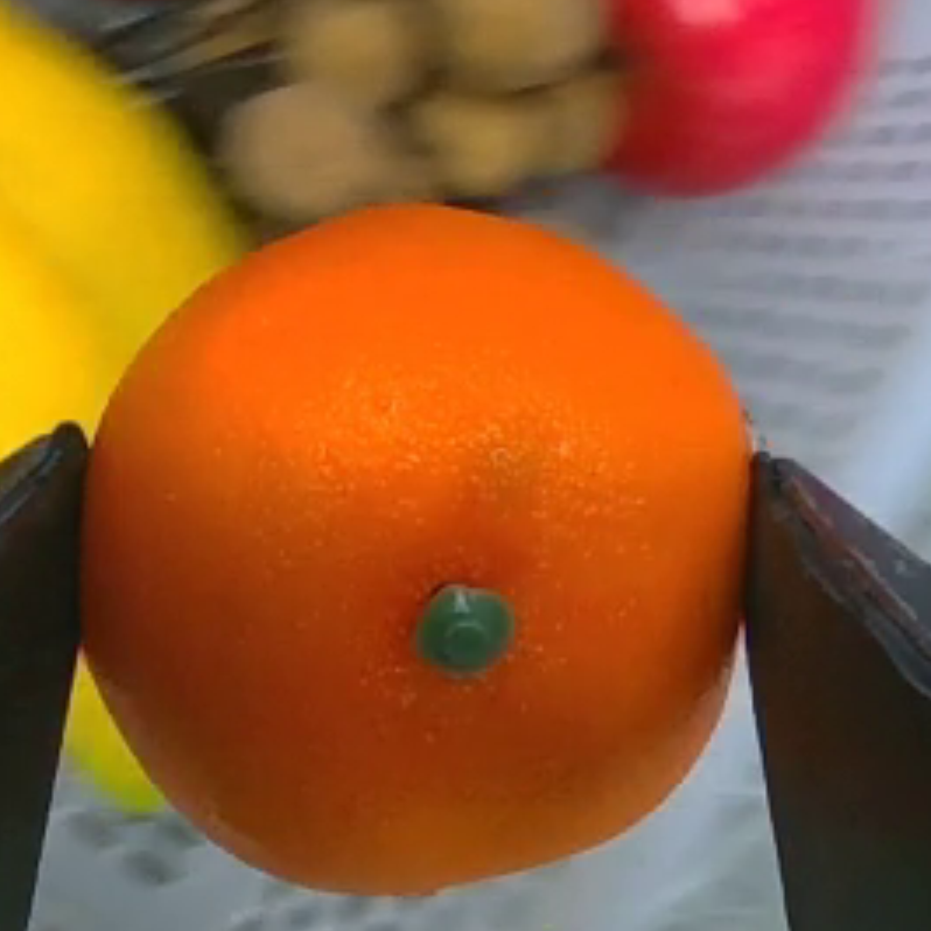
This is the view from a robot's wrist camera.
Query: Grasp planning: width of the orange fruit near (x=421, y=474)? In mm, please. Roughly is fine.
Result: 64 mm
